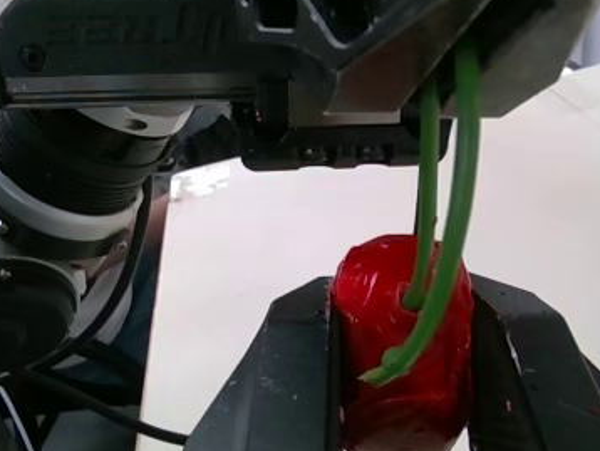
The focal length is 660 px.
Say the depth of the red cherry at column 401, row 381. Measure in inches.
3.0 inches.

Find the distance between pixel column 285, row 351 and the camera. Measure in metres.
0.071 metres.

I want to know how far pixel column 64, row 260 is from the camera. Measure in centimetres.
26.4 centimetres.

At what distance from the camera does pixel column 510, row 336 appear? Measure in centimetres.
7.1 centimetres.

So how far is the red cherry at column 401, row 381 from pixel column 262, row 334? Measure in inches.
0.7 inches.

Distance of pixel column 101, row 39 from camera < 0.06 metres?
No.

